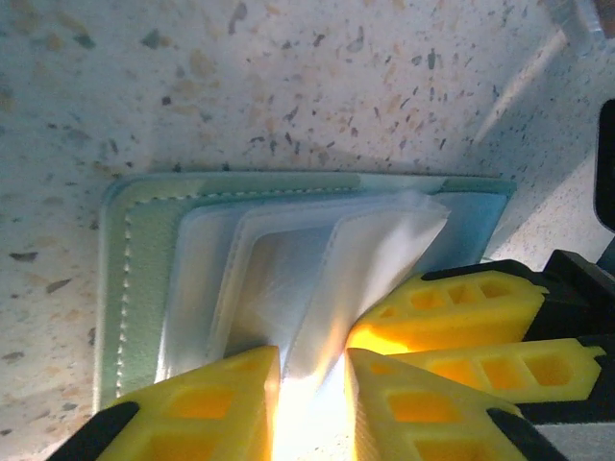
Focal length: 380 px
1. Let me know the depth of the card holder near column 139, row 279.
Somewhere near 6.7 centimeters.
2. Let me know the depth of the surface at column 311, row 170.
Somewhere near 8.5 centimeters.
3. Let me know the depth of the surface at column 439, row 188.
Somewhere near 12.1 centimeters.
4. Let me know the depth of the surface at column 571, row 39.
Somewhere near 13.5 centimeters.
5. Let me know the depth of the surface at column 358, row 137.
Somewhere near 9.0 centimeters.
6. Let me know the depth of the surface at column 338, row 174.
Somewhere near 8.9 centimeters.
